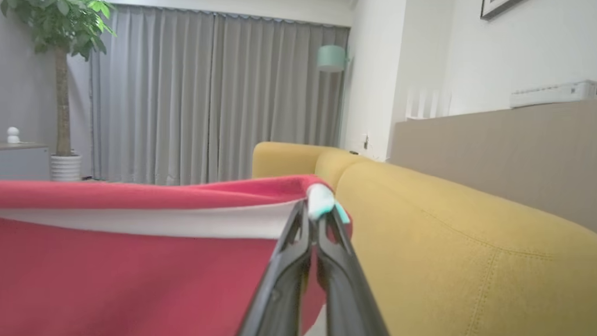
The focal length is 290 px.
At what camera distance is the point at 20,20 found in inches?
98.22

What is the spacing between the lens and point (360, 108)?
2442 millimetres

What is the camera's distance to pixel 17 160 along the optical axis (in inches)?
86.39

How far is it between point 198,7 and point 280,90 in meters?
1.26

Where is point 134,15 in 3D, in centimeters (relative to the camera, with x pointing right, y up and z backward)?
(-183.9, 171.3, -335.8)

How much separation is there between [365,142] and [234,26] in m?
2.25

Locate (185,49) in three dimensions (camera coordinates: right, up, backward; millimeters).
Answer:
(-1278, 1347, -3390)

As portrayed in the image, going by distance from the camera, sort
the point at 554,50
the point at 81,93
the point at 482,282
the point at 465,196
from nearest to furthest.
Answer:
the point at 482,282, the point at 465,196, the point at 554,50, the point at 81,93

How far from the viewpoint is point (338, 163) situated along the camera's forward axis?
5.230 feet

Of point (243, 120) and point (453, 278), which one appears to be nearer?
point (453, 278)

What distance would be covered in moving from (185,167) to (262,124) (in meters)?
1.06

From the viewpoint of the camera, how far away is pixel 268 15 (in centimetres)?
332.8

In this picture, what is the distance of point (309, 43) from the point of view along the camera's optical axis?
11.230 feet

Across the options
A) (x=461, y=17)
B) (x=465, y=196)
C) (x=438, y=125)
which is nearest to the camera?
(x=465, y=196)

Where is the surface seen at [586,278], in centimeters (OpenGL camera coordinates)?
(37.0, -14.1, -33.2)

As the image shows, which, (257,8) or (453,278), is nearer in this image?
(453,278)

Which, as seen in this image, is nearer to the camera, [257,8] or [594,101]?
[594,101]

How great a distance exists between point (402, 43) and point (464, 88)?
1.363 ft

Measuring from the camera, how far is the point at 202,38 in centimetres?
338.6

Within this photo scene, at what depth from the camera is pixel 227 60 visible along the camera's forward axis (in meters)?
3.41

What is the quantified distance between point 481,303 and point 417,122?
1.06 m

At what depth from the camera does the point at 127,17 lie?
11.012 ft

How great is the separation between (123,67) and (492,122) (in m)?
3.77
